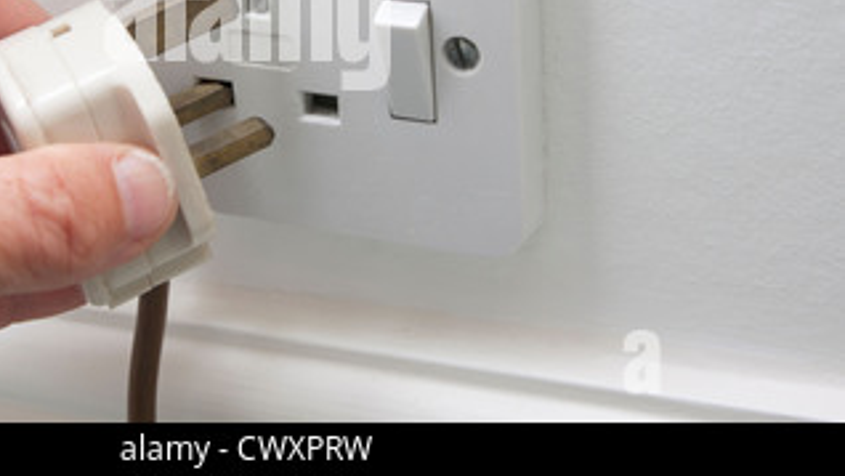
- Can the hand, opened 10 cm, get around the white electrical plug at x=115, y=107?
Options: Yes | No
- Yes
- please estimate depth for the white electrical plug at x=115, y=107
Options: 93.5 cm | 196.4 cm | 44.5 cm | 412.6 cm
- 44.5 cm
